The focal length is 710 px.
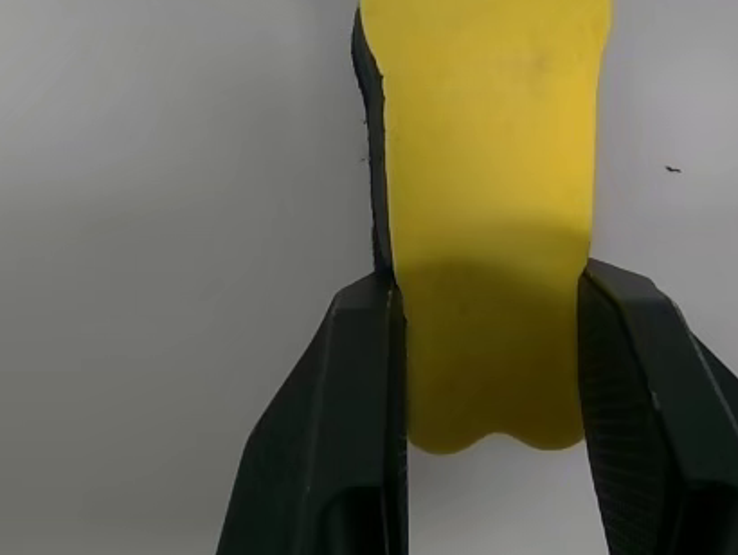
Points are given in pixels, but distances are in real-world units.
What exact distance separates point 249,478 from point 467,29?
0.184 feet

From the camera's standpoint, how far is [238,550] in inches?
2.41

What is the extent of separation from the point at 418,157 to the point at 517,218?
0.048ft

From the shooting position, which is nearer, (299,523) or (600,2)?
(299,523)

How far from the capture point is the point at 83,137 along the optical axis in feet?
0.325

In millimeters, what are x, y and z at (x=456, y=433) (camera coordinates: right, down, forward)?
(11, 20, 93)

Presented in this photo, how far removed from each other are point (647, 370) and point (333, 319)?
0.110ft

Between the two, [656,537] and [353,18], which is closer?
[656,537]

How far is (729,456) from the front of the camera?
62mm

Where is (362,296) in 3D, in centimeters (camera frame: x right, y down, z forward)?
(-0.1, 0.2, 8.5)

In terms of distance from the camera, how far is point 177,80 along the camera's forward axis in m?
0.098

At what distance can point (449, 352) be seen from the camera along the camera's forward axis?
0.297 ft

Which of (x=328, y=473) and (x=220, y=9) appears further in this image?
(x=220, y=9)

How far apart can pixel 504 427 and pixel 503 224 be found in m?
0.027

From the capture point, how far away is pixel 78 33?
0.316 ft

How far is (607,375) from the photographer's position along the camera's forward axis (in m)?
0.079

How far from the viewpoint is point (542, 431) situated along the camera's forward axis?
0.309 ft

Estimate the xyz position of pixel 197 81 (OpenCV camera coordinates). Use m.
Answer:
(-0.024, -0.027, 0.098)

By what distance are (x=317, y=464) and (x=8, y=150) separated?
0.066 m

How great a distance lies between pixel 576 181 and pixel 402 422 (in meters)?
0.037

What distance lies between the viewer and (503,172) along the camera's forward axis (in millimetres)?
87
